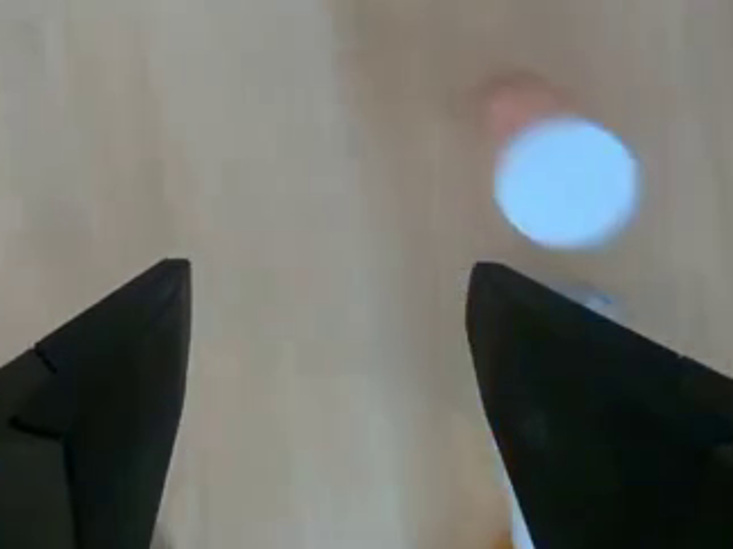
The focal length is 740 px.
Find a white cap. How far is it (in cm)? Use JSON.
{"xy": [568, 178], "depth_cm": 14.9}
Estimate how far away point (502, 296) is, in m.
0.092
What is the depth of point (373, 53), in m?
0.209
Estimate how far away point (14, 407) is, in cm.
6.4
